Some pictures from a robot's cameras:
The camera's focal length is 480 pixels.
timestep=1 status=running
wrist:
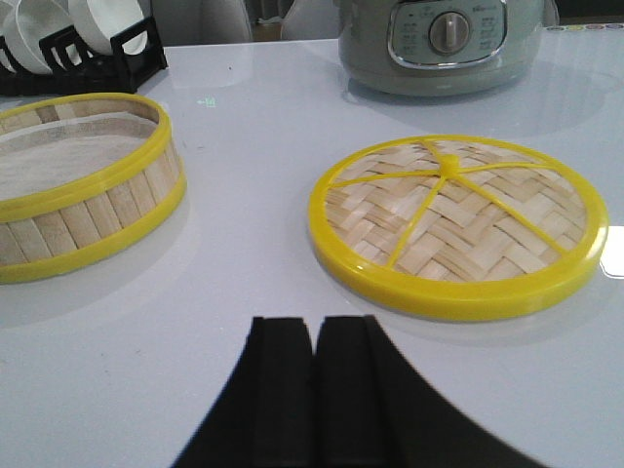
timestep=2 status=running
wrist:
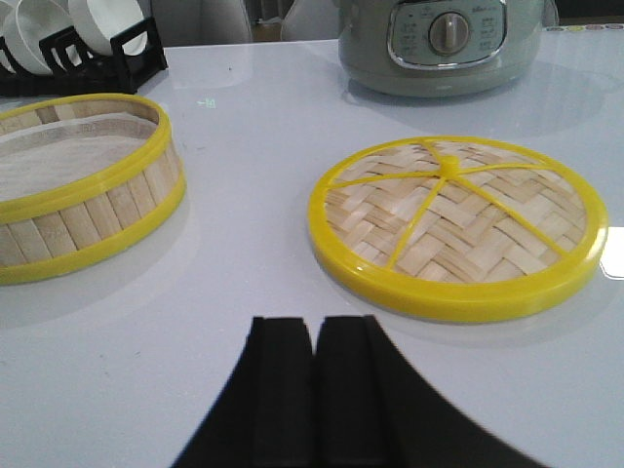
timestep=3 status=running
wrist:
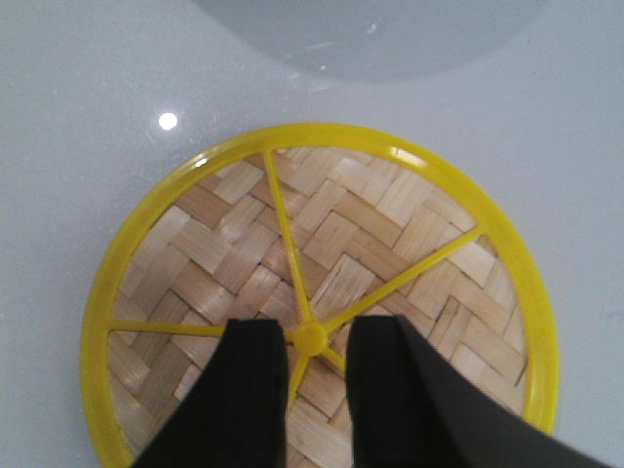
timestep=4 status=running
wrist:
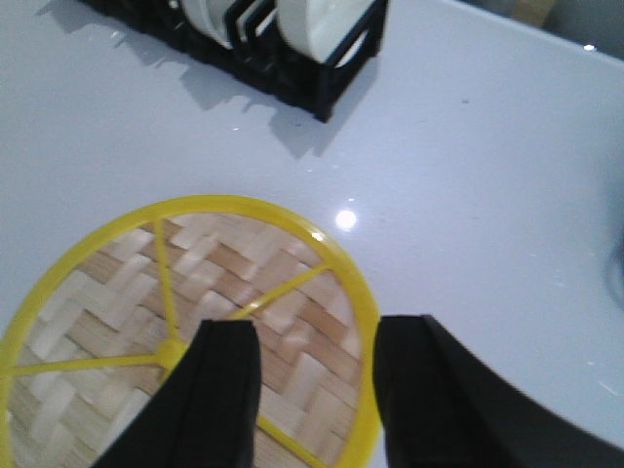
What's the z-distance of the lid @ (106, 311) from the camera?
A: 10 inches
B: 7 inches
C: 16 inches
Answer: A: 10 inches
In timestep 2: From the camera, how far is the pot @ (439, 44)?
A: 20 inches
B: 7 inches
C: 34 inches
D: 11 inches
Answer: A: 20 inches
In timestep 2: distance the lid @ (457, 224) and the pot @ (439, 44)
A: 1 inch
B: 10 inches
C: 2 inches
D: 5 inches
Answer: B: 10 inches
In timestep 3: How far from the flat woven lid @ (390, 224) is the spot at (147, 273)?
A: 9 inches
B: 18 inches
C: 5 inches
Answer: C: 5 inches
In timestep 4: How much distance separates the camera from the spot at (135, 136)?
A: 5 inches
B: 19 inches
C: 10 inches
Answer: B: 19 inches
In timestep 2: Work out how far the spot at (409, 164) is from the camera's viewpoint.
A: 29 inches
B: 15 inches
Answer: B: 15 inches
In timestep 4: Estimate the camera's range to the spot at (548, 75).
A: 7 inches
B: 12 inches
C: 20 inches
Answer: C: 20 inches
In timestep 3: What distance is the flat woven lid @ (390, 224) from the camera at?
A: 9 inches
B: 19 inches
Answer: A: 9 inches
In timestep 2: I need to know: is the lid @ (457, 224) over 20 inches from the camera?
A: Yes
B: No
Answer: B: No
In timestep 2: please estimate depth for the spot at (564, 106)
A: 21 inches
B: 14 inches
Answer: A: 21 inches
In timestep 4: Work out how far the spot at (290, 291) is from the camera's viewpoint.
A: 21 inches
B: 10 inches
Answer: B: 10 inches
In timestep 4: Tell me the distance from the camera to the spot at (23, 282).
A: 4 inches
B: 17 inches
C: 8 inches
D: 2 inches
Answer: B: 17 inches
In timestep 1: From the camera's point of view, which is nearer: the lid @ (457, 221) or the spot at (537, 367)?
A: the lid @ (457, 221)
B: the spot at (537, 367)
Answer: B: the spot at (537, 367)
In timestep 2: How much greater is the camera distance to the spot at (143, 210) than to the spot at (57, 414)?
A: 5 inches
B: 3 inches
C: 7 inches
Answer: A: 5 inches
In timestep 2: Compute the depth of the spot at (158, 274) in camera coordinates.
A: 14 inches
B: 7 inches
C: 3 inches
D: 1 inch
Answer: A: 14 inches
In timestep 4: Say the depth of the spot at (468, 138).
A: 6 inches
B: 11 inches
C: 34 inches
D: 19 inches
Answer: D: 19 inches
